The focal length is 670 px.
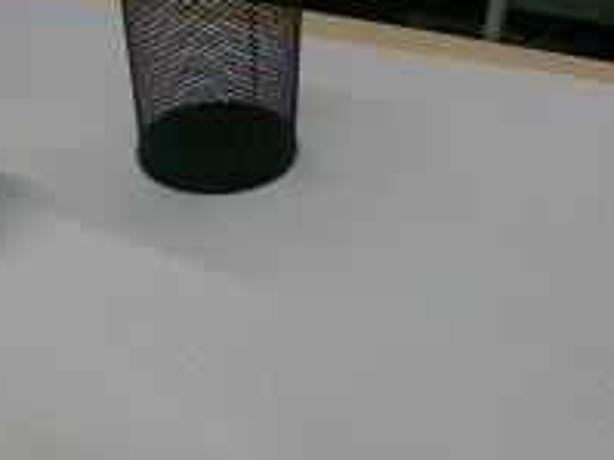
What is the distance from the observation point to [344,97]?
1.308 feet

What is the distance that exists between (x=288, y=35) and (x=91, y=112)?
14.5cm

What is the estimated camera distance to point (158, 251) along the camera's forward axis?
0.282 meters

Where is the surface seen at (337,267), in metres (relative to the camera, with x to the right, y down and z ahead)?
(0.012, 0.015, 0.279)

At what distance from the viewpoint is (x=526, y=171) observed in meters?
0.342

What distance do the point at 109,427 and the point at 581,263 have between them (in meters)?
0.199

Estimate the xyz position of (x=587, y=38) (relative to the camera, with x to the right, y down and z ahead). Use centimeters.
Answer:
(78.6, -54.0, 199.2)

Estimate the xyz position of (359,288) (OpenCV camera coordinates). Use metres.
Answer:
(0.020, 0.023, 0.269)

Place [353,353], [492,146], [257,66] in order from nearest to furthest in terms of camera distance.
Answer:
[353,353] < [257,66] < [492,146]

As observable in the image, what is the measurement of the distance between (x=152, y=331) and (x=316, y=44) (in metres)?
0.278

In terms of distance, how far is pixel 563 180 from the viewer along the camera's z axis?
33.7 centimetres

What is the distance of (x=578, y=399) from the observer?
23.1 centimetres

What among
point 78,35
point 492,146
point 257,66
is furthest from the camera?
point 78,35

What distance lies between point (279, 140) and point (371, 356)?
124mm

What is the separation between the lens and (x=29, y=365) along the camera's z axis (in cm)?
22.8

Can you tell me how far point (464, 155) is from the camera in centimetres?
35.2

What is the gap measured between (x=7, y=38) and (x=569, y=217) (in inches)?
15.07

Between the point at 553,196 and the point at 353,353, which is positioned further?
the point at 553,196

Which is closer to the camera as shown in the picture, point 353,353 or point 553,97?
point 353,353

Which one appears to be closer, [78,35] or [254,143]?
[254,143]

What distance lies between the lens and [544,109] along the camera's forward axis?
393mm

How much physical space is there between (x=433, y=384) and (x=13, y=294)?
6.42 inches

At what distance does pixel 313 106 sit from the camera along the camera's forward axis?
0.391 meters
